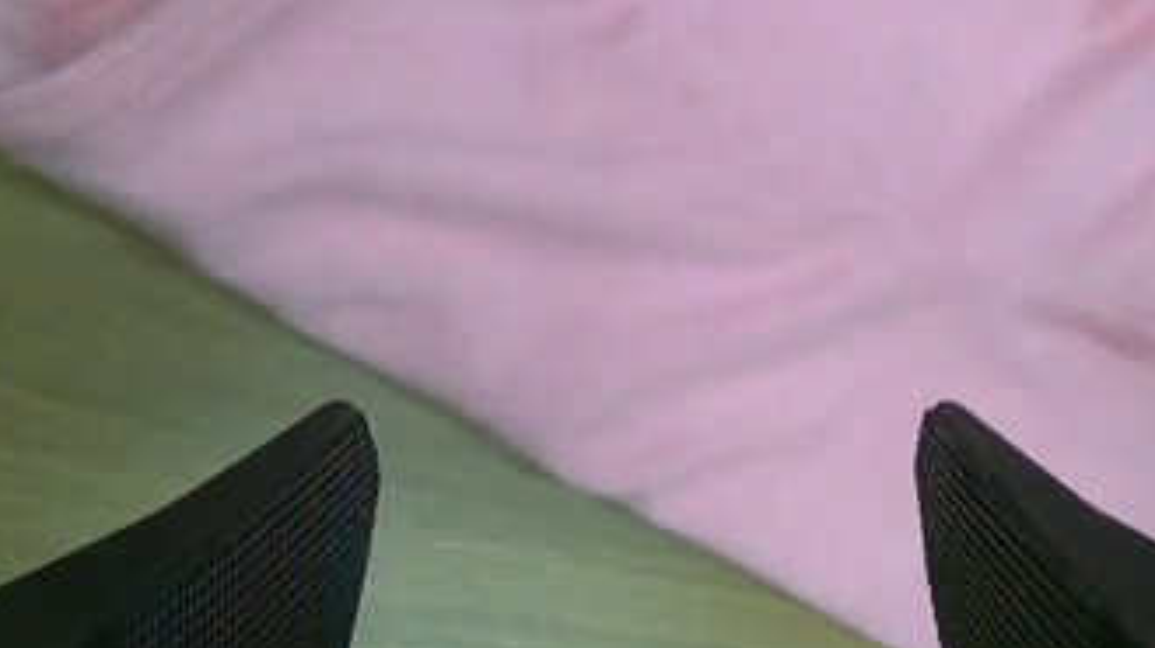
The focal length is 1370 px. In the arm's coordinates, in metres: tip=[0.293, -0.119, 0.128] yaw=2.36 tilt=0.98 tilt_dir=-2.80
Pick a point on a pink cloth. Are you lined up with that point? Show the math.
Pink cloth: at (845, 5)
Going straight down, the gripper lands at: (316, 337)
Offset right in the picture ≈ 0.118 m
Offset up in the picture ≈ 0.067 m
Picture right, in the arm's axes = (cos(yaw), sin(yaw)) = (cos(2.36), sin(2.36)) = (-0.710, 0.704)
Picture up, in the arm's axes = (-sin(yaw), cos(yaw)) = (-0.704, -0.710)
Move = offset right * picture right + offset up * picture up = 0.118 * (-0.710, 0.704) + 0.067 * (-0.704, -0.710) = (-0.131, 0.036) m
New position = tip + move = (0.293, -0.119) + (-0.131, 0.036) = (0.162, -0.083) m
Distance to move = sqrt((-0.131)^2 + 0.036^2) = 0.136 m
Lined up (within 0.02 m)? 0.136 >= 0.02, so no
